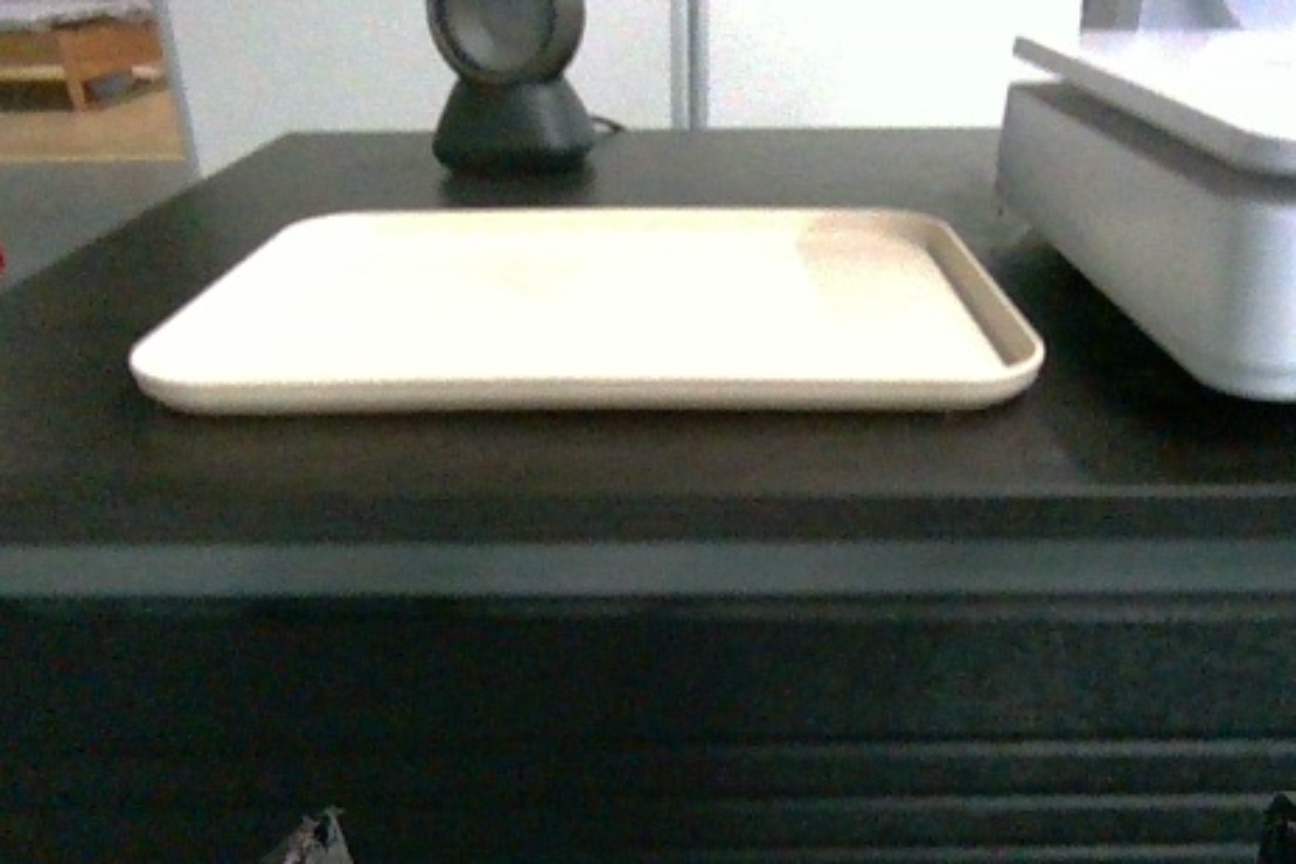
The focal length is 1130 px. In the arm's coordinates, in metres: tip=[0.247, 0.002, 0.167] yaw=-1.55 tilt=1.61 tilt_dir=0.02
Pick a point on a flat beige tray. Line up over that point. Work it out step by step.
Flat beige tray: at (593, 307)
Where the gripper would land: below the picture
Gap right in the picture ≈ -0.049 m
Gap up in the picture ≈ 0.373 m
Picture right, in the arm's axes = (cos(yaw), sin(yaw)) = (cos(-1.55), sin(-1.55)) = (0.021, -1.000)
Picture up, in the arm's axes = (-sin(yaw), cos(yaw)) = (1.000, 0.021)
Move = gap right × picture right + gap up × picture up = -0.049 × (0.021, -1.000) + 0.373 × (1.000, 0.021) = (0.372, 0.057) m
Goal = tip + move = (0.247, 0.002) + (0.372, 0.057) = (0.619, 0.059) m
Distance to move = √(0.372² + 0.057²) = 0.376 m
Lined up already (within 0.02 m)? 0.376 ≥ 0.02, so no
